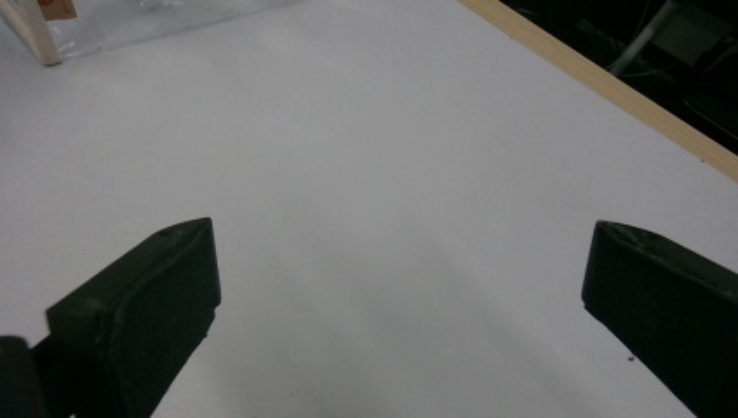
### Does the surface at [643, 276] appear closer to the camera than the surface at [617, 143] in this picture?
Yep.

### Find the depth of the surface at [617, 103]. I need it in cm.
Approximately 37.8cm.

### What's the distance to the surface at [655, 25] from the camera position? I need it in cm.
Approximately 123.3cm.

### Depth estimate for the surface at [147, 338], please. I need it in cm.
Approximately 6.2cm.

